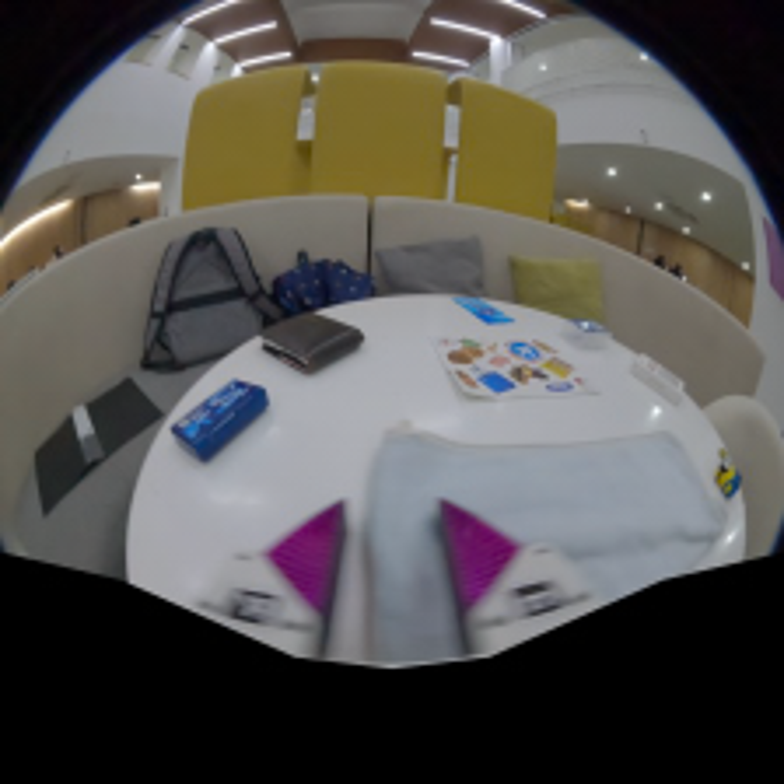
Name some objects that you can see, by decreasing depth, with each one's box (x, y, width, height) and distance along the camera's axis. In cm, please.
- gray pillow: [374, 238, 109, 60], 102.4 cm
- yellow green pillow: [511, 256, 95, 66], 100.1 cm
- gray backpack: [140, 228, 144, 143], 80.1 cm
- blue box: [455, 298, 59, 28], 58.4 cm
- sticker sheet: [434, 340, 161, 59], 38.2 cm
- dark brown wallet: [262, 315, 102, 59], 36.1 cm
- blue box: [172, 382, 98, 80], 25.2 cm
- light blue towel: [368, 430, 356, 232], 17.6 cm

